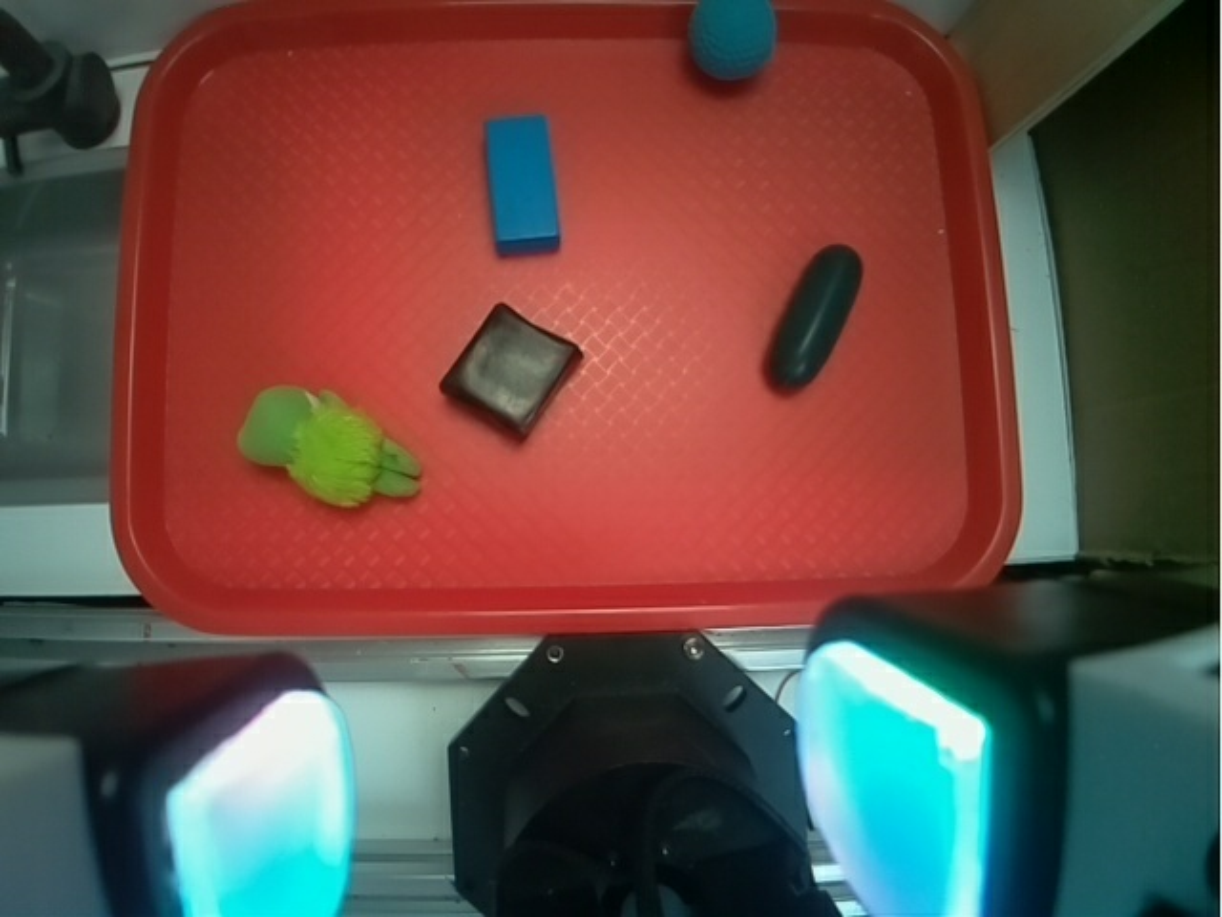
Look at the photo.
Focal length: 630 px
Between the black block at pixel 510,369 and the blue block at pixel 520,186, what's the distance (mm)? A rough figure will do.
approx 85 millimetres
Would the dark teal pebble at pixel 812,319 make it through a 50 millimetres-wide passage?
Yep.
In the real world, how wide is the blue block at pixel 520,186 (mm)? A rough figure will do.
My estimate is 30 millimetres.
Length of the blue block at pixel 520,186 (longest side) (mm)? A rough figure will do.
It's about 63 millimetres long.
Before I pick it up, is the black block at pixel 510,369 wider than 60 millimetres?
Nope.
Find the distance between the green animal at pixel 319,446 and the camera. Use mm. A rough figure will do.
I'd say 244 millimetres.
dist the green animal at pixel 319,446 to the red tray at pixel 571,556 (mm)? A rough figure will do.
The distance is about 114 millimetres.
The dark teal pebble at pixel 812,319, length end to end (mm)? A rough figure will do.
My estimate is 70 millimetres.
